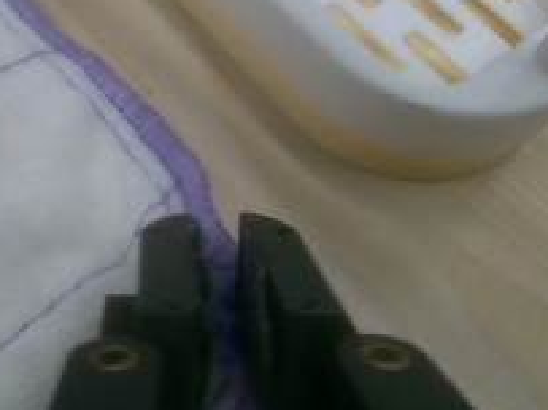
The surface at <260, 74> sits 132 mm from the camera.
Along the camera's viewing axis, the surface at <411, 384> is 66 mm out.
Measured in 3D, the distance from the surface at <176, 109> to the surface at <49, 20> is 37 mm.
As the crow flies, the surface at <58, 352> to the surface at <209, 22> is 85 mm.
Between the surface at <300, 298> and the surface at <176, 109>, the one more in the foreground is the surface at <300, 298>.
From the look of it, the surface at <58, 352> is 84 mm from the camera.
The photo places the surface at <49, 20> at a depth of 131 mm.
